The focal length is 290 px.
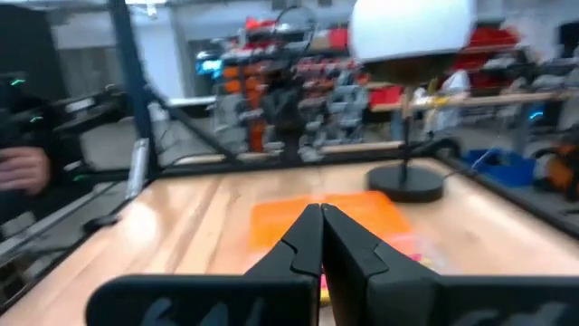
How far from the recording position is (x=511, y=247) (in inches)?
15.28

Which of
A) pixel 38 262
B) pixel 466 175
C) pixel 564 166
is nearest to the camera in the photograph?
pixel 38 262

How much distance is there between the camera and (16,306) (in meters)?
0.349

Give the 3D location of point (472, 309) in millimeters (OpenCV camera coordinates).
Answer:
(22, 18, 37)

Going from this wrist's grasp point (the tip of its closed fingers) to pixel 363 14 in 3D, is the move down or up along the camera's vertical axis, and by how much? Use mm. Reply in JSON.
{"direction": "up", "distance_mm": 263}

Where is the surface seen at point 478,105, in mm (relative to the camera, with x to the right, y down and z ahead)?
(1412, -442, 2232)

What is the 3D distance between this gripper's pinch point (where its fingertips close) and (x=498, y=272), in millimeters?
349

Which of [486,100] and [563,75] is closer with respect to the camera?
[486,100]

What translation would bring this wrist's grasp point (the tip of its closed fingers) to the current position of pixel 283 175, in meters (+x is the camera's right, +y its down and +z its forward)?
(-0.032, 0.010, 0.615)

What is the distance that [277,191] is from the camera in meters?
0.629

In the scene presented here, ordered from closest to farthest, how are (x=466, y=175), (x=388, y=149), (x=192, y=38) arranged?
(x=466, y=175), (x=388, y=149), (x=192, y=38)

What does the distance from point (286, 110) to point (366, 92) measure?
1676 millimetres

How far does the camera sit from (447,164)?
69.0 centimetres

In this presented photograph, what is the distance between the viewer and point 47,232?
211.9cm

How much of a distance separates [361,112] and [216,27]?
333.0 centimetres

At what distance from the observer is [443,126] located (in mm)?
2872

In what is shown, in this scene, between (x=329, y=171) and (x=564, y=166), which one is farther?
(x=564, y=166)

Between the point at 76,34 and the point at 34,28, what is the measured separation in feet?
8.289

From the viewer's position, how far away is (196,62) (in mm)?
4565

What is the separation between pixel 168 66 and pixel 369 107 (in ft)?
11.972

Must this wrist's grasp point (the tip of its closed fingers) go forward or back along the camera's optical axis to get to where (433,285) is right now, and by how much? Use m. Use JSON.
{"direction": "back", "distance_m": 0.073}

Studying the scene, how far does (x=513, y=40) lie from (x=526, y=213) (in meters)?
3.854

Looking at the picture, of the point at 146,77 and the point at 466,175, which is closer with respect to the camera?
the point at 466,175

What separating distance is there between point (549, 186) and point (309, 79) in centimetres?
194.1

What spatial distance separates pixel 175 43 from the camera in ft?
14.771

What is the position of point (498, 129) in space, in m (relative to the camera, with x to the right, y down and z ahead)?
(2.499, -0.409, 3.564)

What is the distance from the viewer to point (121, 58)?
26.12 inches
